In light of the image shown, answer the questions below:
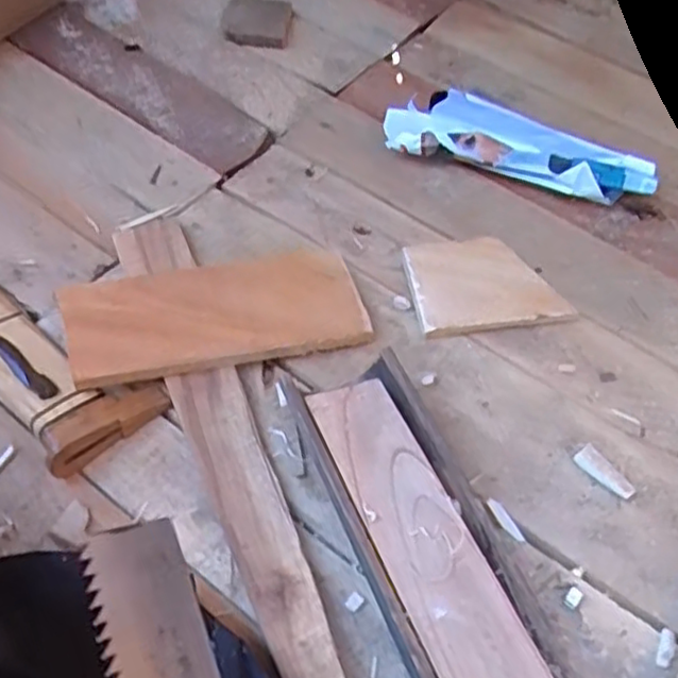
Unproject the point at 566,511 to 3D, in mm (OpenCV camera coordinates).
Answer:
(170, 129, 536)

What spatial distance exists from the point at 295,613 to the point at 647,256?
1.575 feet

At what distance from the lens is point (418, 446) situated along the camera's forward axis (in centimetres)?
50.8

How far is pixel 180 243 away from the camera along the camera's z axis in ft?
2.163

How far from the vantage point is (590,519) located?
53.4 centimetres

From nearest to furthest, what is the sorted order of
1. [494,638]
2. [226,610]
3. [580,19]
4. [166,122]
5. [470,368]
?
[494,638]
[226,610]
[470,368]
[166,122]
[580,19]

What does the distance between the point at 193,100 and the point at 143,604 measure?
65.3 cm

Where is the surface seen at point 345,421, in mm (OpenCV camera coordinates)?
(5, 59, 515)

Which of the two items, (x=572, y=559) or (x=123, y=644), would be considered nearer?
(x=123, y=644)

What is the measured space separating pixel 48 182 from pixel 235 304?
32.8 centimetres

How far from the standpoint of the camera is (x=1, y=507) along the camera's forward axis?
1.684 feet

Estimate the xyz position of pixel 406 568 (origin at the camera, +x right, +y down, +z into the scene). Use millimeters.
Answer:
(42, 143, 449)

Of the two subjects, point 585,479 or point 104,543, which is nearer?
point 104,543

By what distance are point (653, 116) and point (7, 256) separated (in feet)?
2.310

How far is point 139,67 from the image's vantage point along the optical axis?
805 millimetres

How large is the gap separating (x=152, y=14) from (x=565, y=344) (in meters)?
0.602

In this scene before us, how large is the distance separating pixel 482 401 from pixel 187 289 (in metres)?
0.259

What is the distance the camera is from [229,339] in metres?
0.568

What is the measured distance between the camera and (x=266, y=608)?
46.7 centimetres

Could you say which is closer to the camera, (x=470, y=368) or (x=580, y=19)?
(x=470, y=368)

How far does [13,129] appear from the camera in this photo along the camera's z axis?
78.8cm

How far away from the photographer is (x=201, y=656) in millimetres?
236

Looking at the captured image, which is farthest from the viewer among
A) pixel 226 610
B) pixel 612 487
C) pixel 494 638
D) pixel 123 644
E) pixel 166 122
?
pixel 166 122
